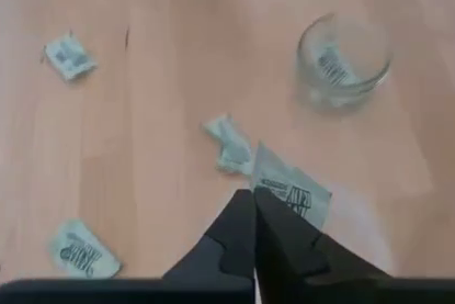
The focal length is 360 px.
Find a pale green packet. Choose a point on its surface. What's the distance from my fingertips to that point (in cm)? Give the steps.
Where the fingertips would meet: pixel (251, 212), depth ≈ 10.9 cm
Pale green packet: pixel (82, 256), depth ≈ 27.6 cm
Forward = object depth − fingertip depth = 27.6 − 10.9 = 16.7 cm
Right of the fingertips ≈ -11.5 cm
Down from the fingertips ≈ 6.3 cm
Straight-line distance = √(forward² + right² + down²) = √(16.7² + (-11.5)² + 6.3²) = 21.2 cm
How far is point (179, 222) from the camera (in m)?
0.282
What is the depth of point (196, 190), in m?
0.291
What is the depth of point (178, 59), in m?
0.345
